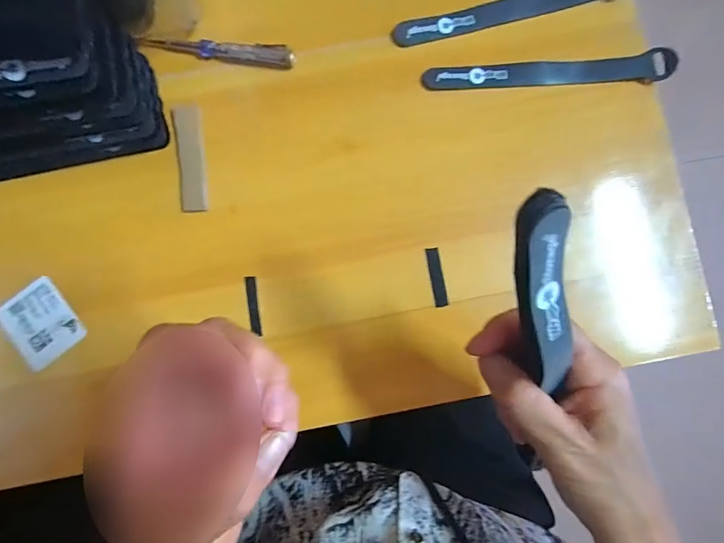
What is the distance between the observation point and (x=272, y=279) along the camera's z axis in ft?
1.107

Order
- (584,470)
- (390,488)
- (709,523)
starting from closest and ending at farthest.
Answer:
1. (584,470)
2. (390,488)
3. (709,523)

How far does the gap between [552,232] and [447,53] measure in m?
0.255

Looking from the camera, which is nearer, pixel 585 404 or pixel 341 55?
pixel 585 404

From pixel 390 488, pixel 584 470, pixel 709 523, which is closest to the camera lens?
pixel 584 470

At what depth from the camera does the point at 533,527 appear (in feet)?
1.002

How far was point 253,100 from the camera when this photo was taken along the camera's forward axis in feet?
1.115

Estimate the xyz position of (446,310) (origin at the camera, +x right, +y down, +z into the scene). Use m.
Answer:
(0.066, 0.031, 0.329)

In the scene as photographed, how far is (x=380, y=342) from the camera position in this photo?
0.333m

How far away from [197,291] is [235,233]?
2.11 inches

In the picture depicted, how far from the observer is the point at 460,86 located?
0.346 metres

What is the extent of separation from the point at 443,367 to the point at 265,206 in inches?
7.42

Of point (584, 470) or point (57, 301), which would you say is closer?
point (584, 470)

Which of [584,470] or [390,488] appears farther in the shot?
[390,488]

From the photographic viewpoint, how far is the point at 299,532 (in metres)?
0.323

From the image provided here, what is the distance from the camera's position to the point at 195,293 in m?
0.331

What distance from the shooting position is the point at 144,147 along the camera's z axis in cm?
33.6

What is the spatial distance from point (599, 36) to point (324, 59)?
0.230 m

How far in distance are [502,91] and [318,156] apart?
160 millimetres

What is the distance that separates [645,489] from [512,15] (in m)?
0.356

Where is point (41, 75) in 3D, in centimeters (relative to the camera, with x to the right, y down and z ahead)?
(-19.0, -11.6, 25.1)

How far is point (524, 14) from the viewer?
13.99 inches

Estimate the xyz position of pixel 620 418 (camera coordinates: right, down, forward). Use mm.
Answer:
(122, 70, 197)
